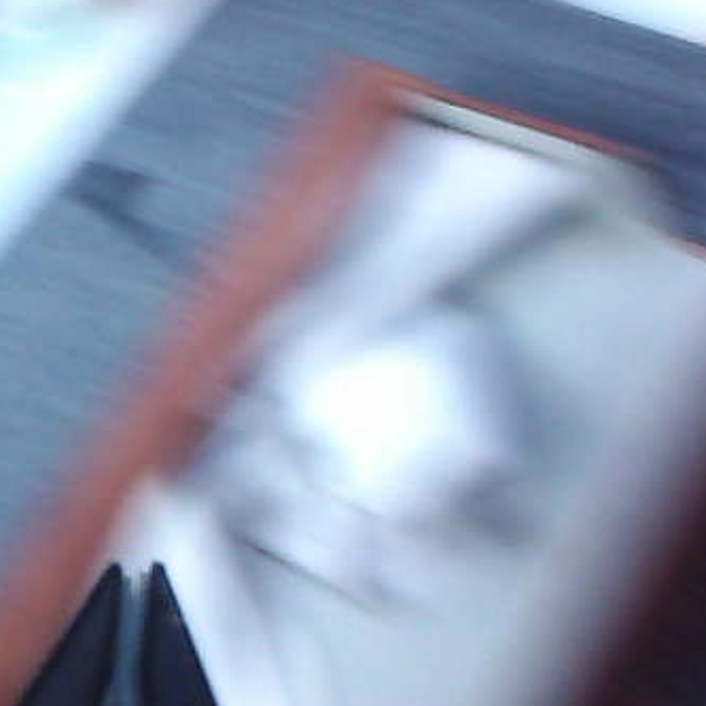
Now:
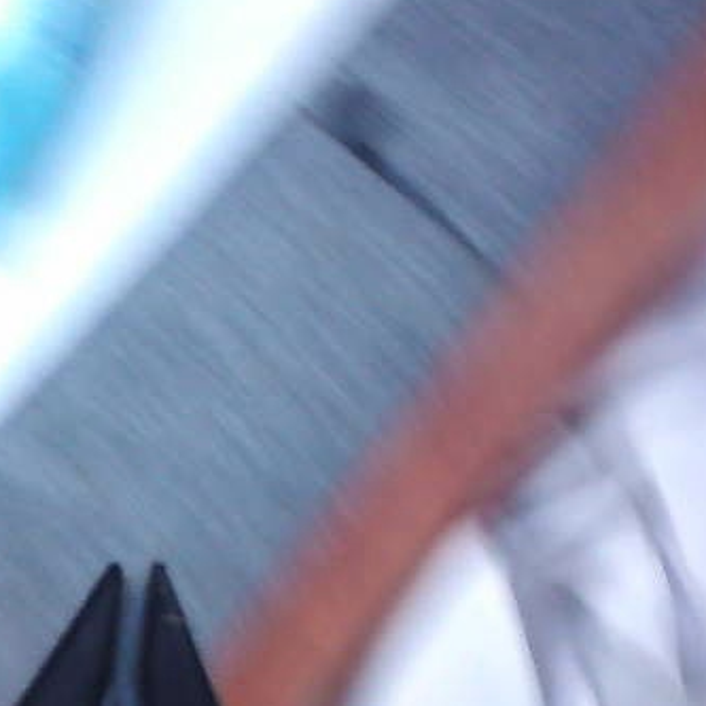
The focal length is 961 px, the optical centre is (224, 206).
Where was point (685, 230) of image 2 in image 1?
[313, 223]
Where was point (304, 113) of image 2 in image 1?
[64, 189]
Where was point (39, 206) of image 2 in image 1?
out of view
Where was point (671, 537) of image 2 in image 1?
[321, 466]
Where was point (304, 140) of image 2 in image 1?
[64, 212]
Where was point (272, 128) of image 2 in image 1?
[38, 204]
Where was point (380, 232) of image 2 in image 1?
[124, 277]
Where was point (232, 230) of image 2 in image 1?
[3, 293]
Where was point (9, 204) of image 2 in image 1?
out of view
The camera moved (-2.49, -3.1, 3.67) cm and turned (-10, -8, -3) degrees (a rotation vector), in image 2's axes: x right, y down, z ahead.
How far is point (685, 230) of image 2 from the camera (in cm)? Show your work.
Same point in image 1: (313, 223)
Lens distortion: small
Corrected for the turn = (313, 223) rotated by (10, 8, 3) degrees = (457, 61)
Parallax in x = 457 - 685 = -228 px
Pixels from centre = 457 - 224 = 233 px
Depth = (focal length * move right - pixels from centre * move ahead) / parallax = (961 * (-2.49) - 233 * 3.67) / (-228) = (-2392.89 - 855.11) / (-228) = -3248 / (-228) = 14.2 cm
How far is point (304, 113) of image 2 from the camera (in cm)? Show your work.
Same point in image 1: (64, 189)
Lens distortion: small
Corrected for the turn = (64, 189) rotated by (10, 8, 3) degrees = (204, 15)
Parallax in x = 204 - 304 = -100 px
Pixels from centre = 204 - 224 = -20 px
Depth = (focal length * move right - pixels from centre * move ahead) / parallax = (961 * (-2.49) - (-20) * 3.67) / (-100) = (-2392.89 - (-73.4)) / (-100) = -2319.49 / (-100) = 23.2 cm
